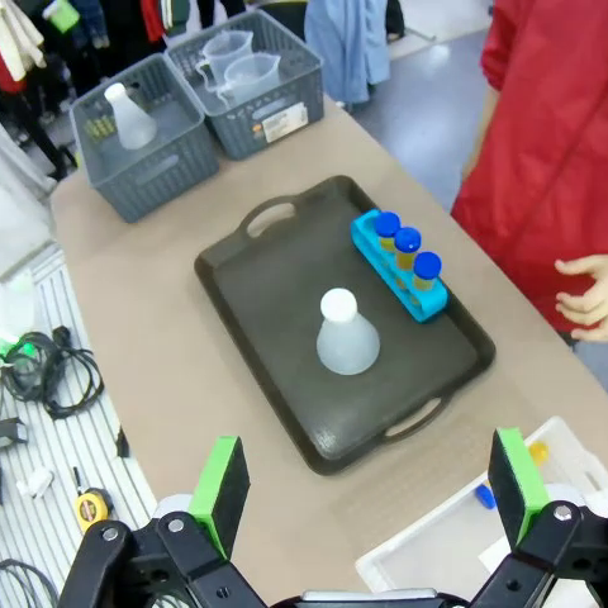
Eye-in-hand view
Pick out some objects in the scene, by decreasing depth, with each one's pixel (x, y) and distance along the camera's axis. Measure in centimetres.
- light blue shirt: [350, 36]; 163.9 cm
- clear plastic beaker: [224, 48]; 82.2 cm
- white plastic flask: [136, 127]; 78.7 cm
- clear plastic beaker: [253, 75]; 77.7 cm
- black cable: [33, 370]; 76.9 cm
- gray plastic bin: [247, 129]; 73.7 cm
- gray plastic bin: [183, 155]; 69.6 cm
- dark brown tray: [266, 281]; 67.6 cm
- yellow tape measure: [91, 507]; 63.6 cm
- blue test tube rack: [422, 305]; 59.3 cm
- white plastic flask: [347, 343]; 54.8 cm

